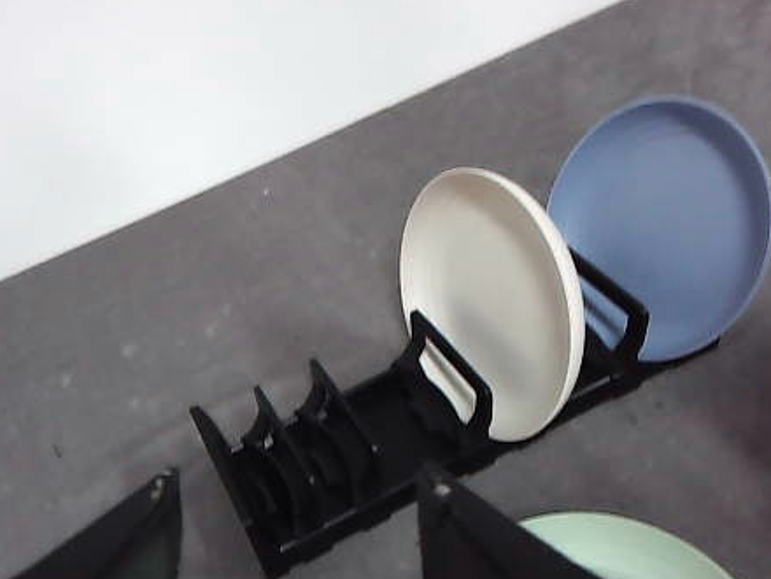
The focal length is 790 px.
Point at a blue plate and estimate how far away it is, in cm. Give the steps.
Position in the image: (666, 216)
Opposite edges: (611, 113), (738, 317)
Size in the image = √((738 − 611)² + (317 − 113)²) = 240 px
Physical size ≈ 18.4 cm
Depth = focal length × physical size / size in the image = 790 × 18.4 / 240 = 60.6 cm
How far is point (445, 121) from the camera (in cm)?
93.0
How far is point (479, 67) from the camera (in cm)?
99.4
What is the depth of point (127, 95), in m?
0.829
